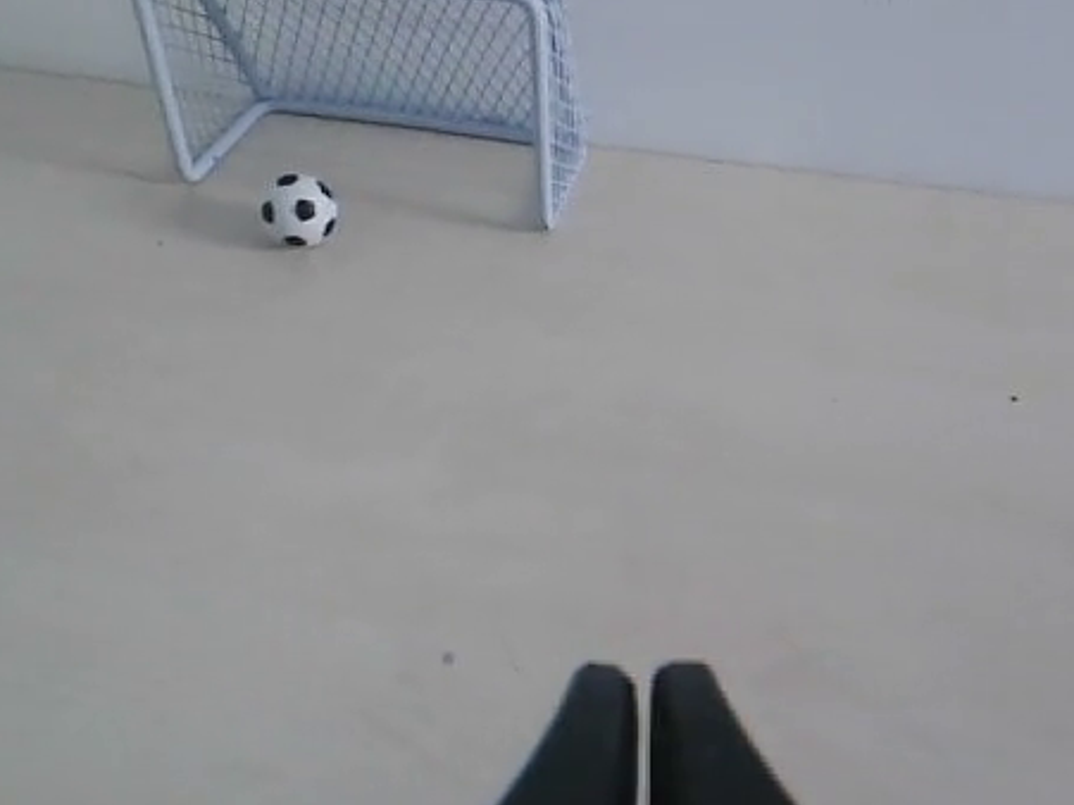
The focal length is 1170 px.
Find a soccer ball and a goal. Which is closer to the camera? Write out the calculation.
Soccer ball: at (298, 210), depth ~ 57.3 cm
Goal: at (358, 55), depth ~ 63.9 cm
Comparison: 57.3 < 63.9
Answer: soccer ball
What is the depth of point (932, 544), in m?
0.45
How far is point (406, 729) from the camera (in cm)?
38.6
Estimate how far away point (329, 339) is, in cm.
53.0
